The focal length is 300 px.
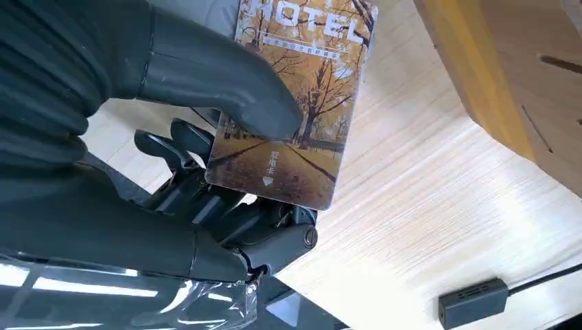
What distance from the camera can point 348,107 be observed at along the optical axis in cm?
12.6
